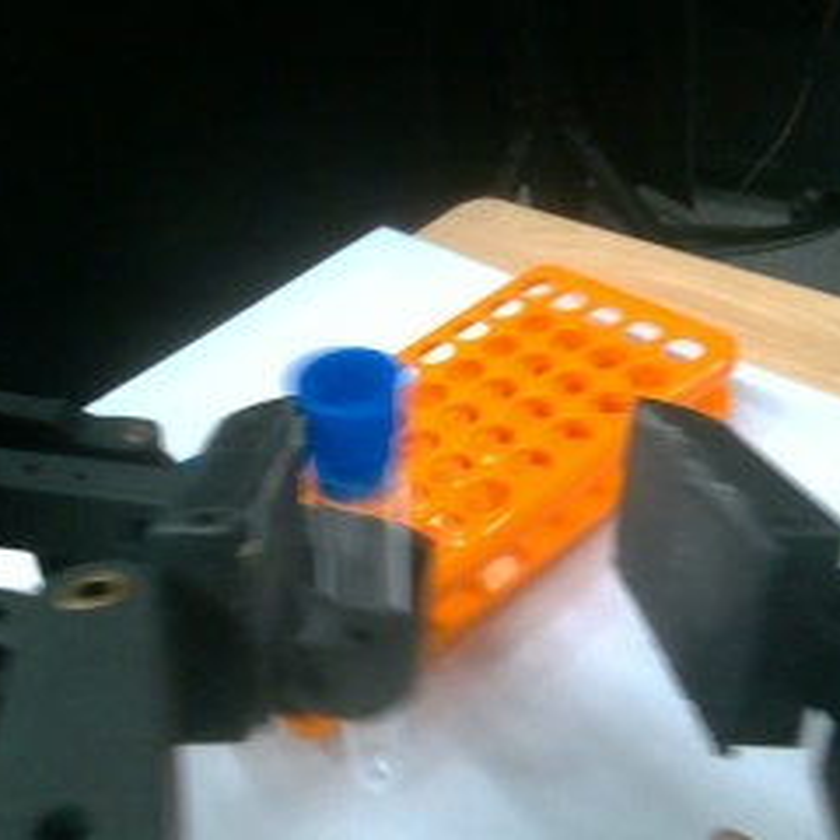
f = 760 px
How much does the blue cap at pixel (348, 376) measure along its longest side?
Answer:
Estimated 0.023 m.
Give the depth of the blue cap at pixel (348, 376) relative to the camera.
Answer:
0.115 m, roughly.
